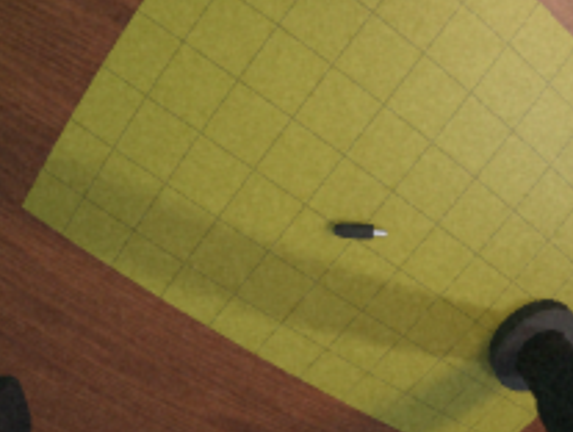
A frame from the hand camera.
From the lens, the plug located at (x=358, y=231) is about 39.7 cm away.
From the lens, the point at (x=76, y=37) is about 35.0 cm away.
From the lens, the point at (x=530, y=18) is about 35.2 cm away.
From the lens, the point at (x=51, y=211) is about 39.6 cm away.
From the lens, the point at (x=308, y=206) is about 40.0 cm away.
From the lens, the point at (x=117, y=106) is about 36.8 cm away.
